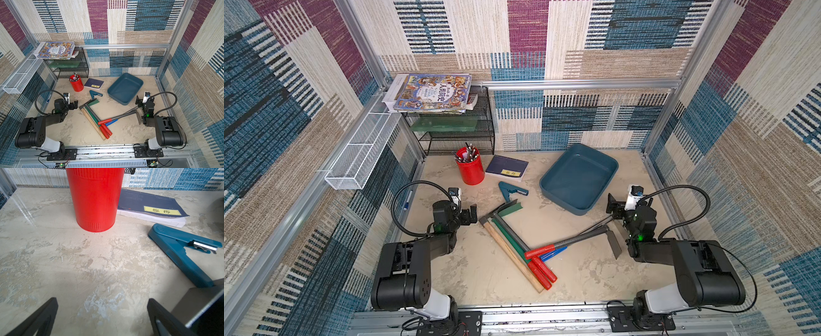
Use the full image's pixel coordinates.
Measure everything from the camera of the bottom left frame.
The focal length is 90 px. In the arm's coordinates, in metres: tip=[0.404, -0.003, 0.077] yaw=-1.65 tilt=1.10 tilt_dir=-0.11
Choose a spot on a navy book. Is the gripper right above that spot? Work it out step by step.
Navy book: at (148, 206)
Where the gripper would land: (101, 309)
Error right in the image ≈ 0.127 m
Error up in the image ≈ 0.229 m
Image right, in the arm's axes = (cos(yaw), sin(yaw)) = (cos(-1.65), sin(-1.65)) = (-0.079, -0.997)
Image up, in the arm's axes = (-sin(yaw), cos(yaw)) = (0.997, -0.079)
Move = error right × image right + error up × image up = 0.127 × (-0.079, -0.997) + 0.229 × (0.997, -0.079) = (0.218, -0.145) m
Goal = tip + move = (0.404, -0.003) + (0.218, -0.145) = (0.622, -0.148) m
Length of the move = √(0.218² + (-0.145)²) = 0.262 m
Lined up (within 0.02 m)? 0.262 ≥ 0.02, so no
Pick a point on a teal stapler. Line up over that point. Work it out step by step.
Teal stapler: at (180, 249)
Where the gripper would land: (101, 309)
Error right in the image ≈ 0.155 m
Error up in the image ≈ 0.093 m
Image right, in the arm's axes = (cos(yaw), sin(yaw)) = (cos(-1.65), sin(-1.65)) = (-0.079, -0.997)
Image up, in the arm's axes = (-sin(yaw), cos(yaw)) = (0.997, -0.079)
Move = error right × image right + error up × image up = 0.155 × (-0.079, -0.997) + 0.093 × (0.997, -0.079) = (0.080, -0.162) m
Goal = tip + move = (0.404, -0.003) + (0.080, -0.162) = (0.484, -0.165) m
Length of the move = √(0.080² + (-0.162)²) = 0.181 m
Lined up already (within 0.02 m)? 0.181 ≥ 0.02, so no
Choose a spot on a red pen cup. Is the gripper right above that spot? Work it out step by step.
Red pen cup: at (96, 196)
Where the gripper would land: (101, 309)
Error right in the image ≈ -0.014 m
Error up in the image ≈ 0.147 m
Image right, in the arm's axes = (cos(yaw), sin(yaw)) = (cos(-1.65), sin(-1.65)) = (-0.079, -0.997)
Image up, in the arm's axes = (-sin(yaw), cos(yaw)) = (0.997, -0.079)
Move = error right × image right + error up × image up = -0.014 × (-0.079, -0.997) + 0.147 × (0.997, -0.079) = (0.148, 0.002) m
Goal = tip + move = (0.404, -0.003) + (0.148, 0.002) = (0.552, -0.001) m
Length of the move = √(0.148² + 0.002²) = 0.148 m
Lined up (within 0.02 m)? 0.148 ≥ 0.02, so no
